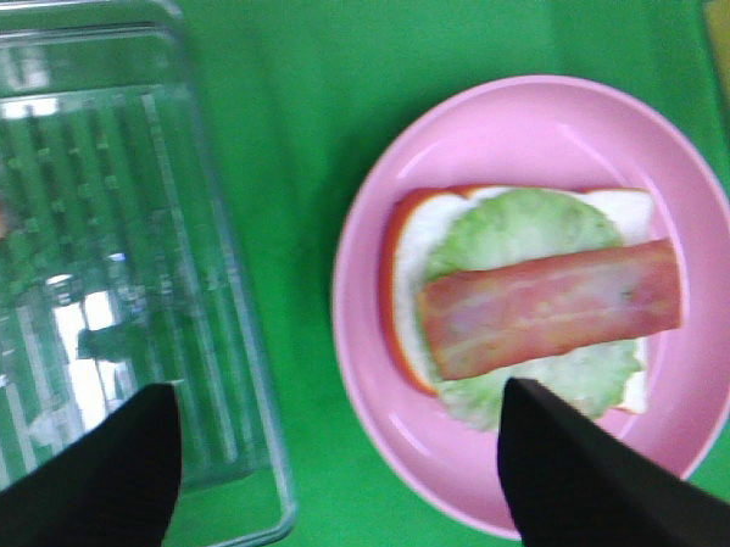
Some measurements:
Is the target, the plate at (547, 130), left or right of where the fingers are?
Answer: right
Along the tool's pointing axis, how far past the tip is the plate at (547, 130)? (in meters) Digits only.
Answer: 0.186
